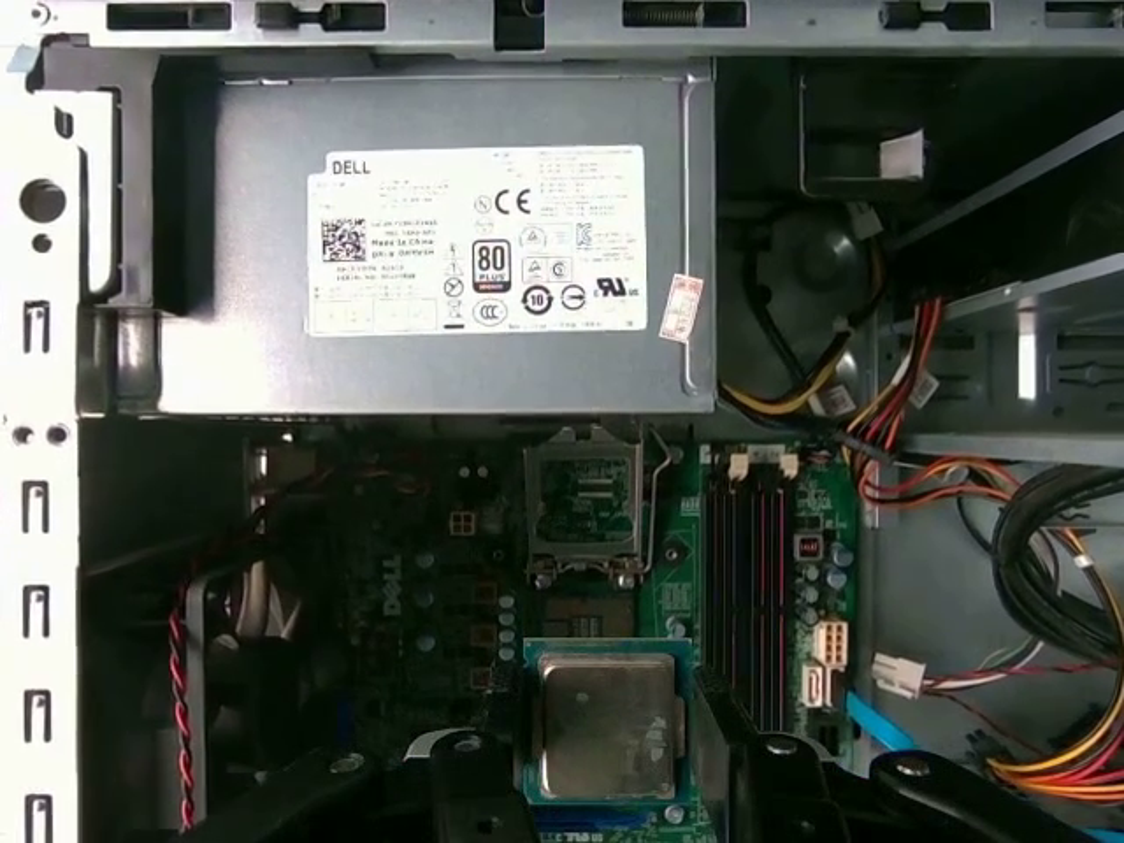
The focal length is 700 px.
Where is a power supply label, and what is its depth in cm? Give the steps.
Pixel: (473, 237)
Edges: (308, 244), (645, 237)
Size in pixels = sqrt((645 - 308)^2 + (244 - 237)^2) = 337 px
True size: about 7.7 cm
Distance = focal length * true size / size in pixels = 700 * 7.7 / 337 = 16.0 cm
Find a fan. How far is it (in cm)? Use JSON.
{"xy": [244, 652], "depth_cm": 19.7}
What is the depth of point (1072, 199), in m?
0.195
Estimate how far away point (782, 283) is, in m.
0.310
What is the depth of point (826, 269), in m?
0.310
